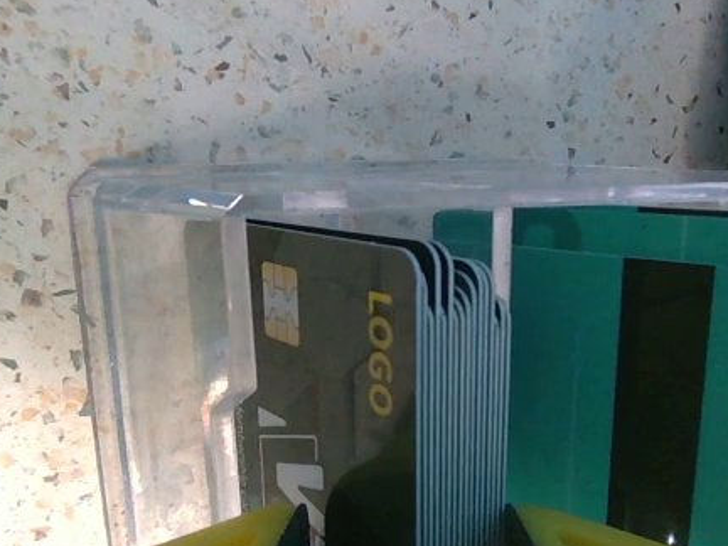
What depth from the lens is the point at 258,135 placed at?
122 mm

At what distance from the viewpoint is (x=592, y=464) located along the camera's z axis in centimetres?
9.8

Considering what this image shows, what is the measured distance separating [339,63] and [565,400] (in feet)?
0.240

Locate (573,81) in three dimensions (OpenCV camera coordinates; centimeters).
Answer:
(4.6, -4.2, 14.4)

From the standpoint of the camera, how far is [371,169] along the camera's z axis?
0.427 feet

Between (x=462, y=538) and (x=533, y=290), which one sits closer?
(x=462, y=538)

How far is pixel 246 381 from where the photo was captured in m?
0.101

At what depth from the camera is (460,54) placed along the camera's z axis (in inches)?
5.25

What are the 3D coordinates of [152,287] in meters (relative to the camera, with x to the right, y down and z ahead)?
(-0.037, 0.003, 0.119)

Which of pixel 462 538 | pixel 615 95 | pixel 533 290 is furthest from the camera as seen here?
pixel 615 95

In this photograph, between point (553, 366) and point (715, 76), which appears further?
point (715, 76)

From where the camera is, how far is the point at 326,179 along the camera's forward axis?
12.6 cm

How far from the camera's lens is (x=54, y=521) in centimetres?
11.9

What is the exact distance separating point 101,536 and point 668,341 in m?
0.105

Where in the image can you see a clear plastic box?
(157, 371)

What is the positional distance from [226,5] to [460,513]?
91 millimetres

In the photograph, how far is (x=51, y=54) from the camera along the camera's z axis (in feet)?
0.352
